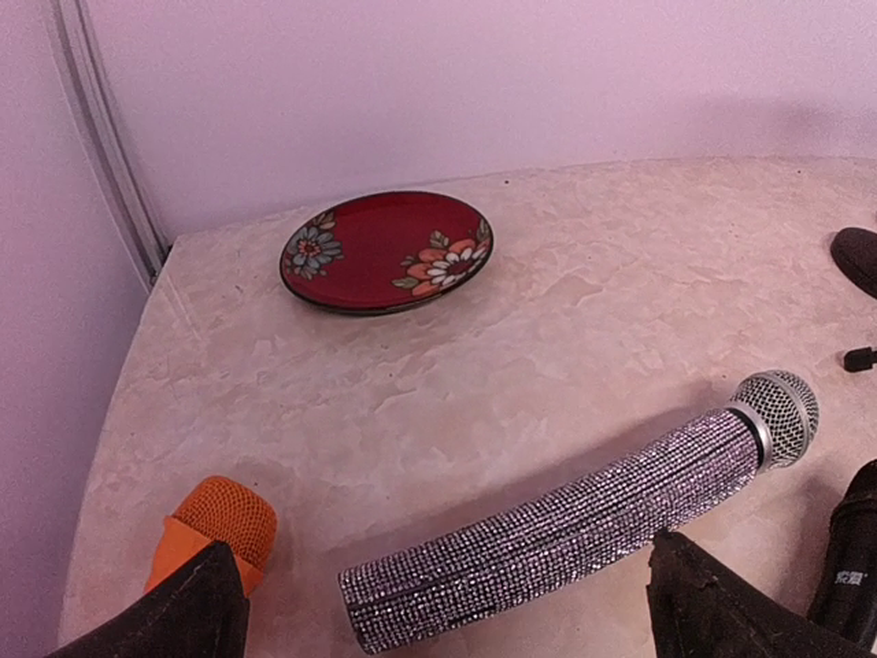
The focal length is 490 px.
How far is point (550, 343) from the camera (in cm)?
29.1
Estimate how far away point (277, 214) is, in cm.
44.5
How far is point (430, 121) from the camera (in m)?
0.42
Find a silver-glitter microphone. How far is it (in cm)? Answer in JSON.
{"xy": [488, 568], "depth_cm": 16.0}
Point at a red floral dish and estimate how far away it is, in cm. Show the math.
Position in the image: (378, 254)
Edge pixels: (280, 274), (491, 231)
Span in pixels = √((491 − 280)² + (274 − 231)²) = 215 px
True span ≈ 15.8 cm
Distance = focal length × true span / span in pixels = 490 × 15.8 / 215 = 36.0 cm
